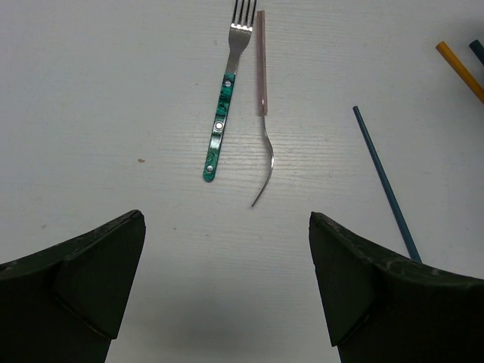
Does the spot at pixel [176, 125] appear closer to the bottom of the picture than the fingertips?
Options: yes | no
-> no
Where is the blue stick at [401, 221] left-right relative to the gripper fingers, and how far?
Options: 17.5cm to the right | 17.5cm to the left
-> 17.5cm to the right
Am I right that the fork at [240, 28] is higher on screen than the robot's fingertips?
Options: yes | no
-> yes
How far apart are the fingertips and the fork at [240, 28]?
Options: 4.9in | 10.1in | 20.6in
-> 10.1in
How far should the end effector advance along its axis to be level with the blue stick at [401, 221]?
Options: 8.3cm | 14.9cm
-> 8.3cm
